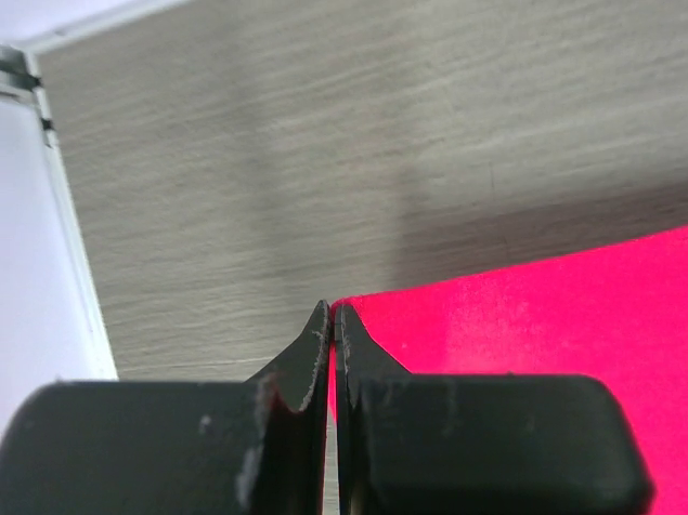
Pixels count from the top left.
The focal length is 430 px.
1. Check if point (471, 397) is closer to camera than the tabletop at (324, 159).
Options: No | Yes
Yes
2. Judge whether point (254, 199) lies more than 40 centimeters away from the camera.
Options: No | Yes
No
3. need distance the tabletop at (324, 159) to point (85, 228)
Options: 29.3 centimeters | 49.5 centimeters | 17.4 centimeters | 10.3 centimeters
17.4 centimeters
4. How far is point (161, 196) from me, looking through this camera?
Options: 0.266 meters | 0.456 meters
0.266 meters
